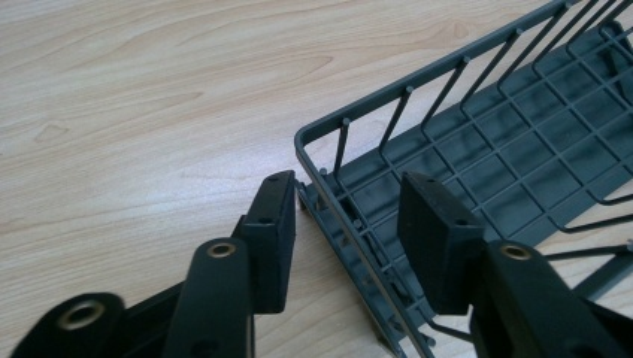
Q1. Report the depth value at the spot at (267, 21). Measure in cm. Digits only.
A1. 25.4

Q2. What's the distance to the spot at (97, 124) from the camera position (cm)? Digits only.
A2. 22.2

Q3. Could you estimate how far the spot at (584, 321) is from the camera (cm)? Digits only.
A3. 5.2

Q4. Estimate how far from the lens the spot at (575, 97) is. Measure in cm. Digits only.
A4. 23.5

